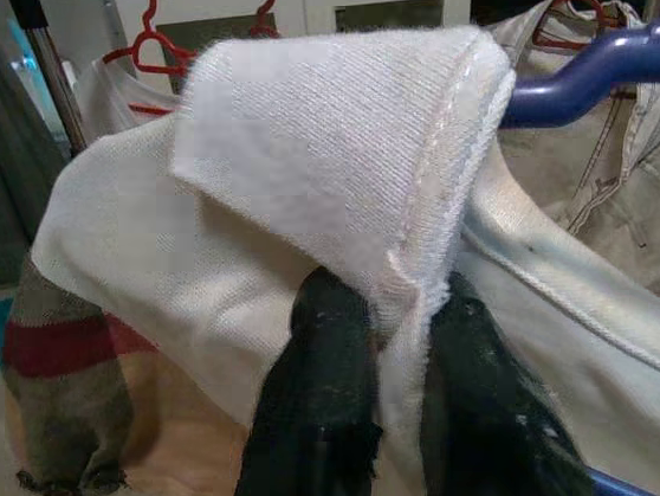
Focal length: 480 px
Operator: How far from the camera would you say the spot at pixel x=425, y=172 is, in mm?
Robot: About 68 mm from the camera.
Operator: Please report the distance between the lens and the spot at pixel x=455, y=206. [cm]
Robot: Close to 6.8 cm.
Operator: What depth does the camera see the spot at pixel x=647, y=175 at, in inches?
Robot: The depth is 23.9 in.
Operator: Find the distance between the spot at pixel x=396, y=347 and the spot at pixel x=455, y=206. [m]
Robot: I get 0.023 m.
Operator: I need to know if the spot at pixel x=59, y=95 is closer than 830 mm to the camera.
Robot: Yes
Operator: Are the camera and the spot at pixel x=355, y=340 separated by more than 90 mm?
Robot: No
